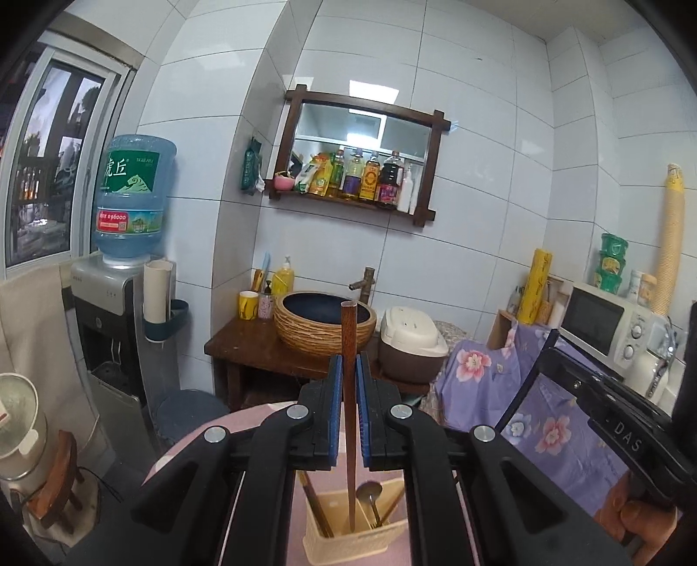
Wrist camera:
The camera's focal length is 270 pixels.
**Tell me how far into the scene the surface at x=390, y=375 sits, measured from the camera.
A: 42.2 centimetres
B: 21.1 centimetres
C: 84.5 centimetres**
C

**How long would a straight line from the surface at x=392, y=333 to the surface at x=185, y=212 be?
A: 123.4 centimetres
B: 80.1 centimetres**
B

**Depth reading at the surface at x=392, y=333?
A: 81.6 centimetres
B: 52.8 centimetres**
A

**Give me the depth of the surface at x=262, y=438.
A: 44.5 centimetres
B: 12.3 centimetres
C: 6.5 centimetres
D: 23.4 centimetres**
C

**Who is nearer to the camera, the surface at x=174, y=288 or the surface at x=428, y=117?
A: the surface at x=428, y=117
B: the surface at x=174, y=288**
B

